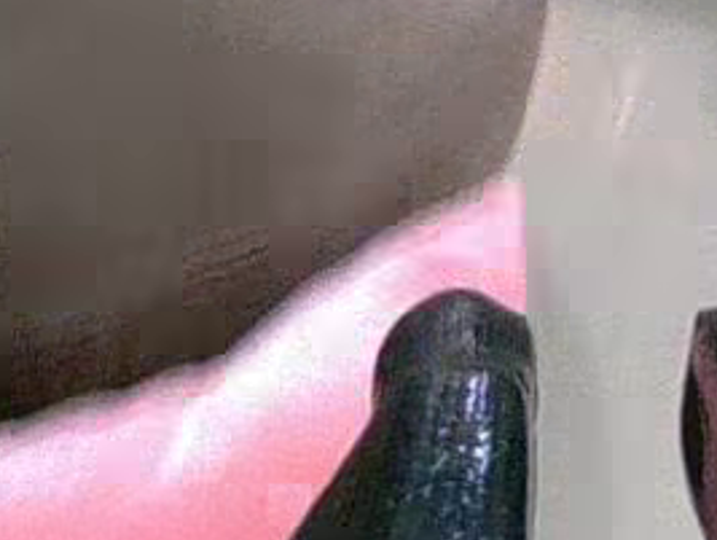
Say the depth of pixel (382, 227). Somewhere near 48.3 cm.
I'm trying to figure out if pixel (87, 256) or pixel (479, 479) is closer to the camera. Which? The nearer one is pixel (479, 479).
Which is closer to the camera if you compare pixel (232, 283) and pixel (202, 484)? Pixel (202, 484) is nearer the lens.
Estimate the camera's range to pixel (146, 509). Approximately 34.2 cm.
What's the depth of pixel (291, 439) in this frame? Approximately 35.7 cm.
